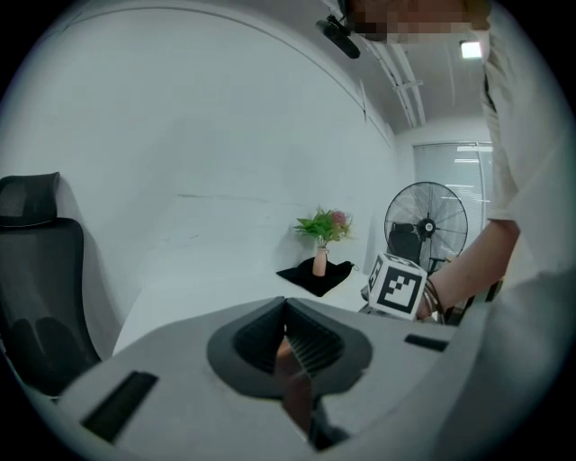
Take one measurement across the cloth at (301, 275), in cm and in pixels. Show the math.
Real span ≈ 29.7 cm
Edges: (276, 273), (343, 280)
Apparent span = √((343 − 276)² + (280 − 273)²) = 67 px
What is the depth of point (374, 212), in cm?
123.4
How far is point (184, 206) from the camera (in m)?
0.368
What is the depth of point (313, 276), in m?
0.577
